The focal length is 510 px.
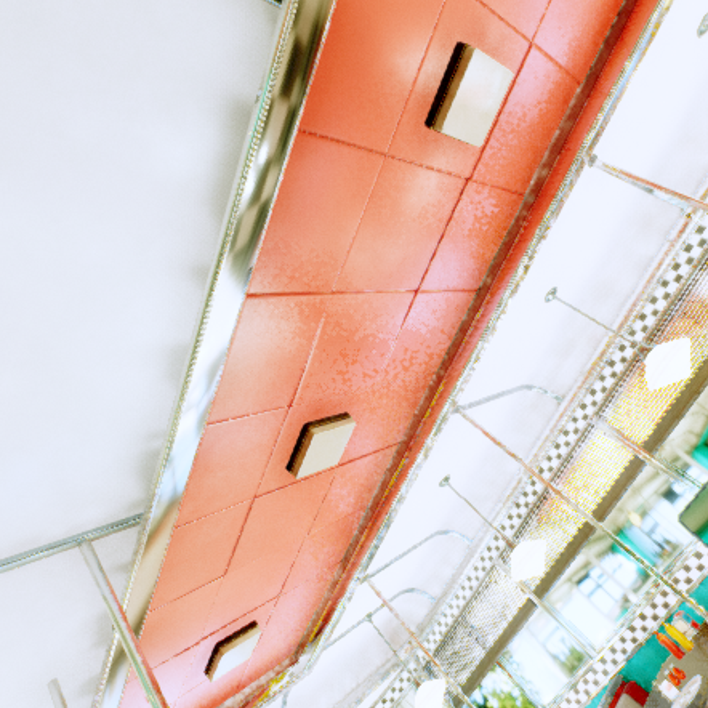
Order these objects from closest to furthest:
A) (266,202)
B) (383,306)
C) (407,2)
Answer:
1. (266,202)
2. (407,2)
3. (383,306)

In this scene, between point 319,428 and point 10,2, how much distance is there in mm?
2246

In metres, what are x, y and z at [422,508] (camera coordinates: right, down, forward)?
(0.65, 1.43, 4.89)

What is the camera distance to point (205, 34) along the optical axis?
1.28 meters

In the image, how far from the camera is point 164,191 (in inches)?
57.5

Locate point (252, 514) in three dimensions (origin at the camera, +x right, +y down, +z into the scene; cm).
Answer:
(-58, 93, 309)

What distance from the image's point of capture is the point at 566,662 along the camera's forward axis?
5325 millimetres

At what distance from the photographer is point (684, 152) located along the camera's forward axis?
3857 mm

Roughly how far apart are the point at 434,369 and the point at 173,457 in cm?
205

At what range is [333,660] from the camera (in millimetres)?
5849

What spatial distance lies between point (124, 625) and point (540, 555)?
3371 millimetres

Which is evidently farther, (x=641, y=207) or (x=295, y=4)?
(x=641, y=207)

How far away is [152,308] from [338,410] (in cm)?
157

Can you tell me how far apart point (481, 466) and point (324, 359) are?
329 centimetres

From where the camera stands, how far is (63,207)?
4.32 feet

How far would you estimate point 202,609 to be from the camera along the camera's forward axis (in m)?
3.37

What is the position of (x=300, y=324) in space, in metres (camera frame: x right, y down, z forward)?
(-0.24, -0.14, 2.37)

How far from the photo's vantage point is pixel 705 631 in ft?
13.4

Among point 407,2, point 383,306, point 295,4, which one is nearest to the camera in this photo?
point 295,4

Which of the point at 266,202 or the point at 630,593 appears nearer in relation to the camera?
the point at 266,202

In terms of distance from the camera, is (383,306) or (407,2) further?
(383,306)

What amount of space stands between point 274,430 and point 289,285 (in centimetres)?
89

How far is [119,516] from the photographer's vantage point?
216 centimetres
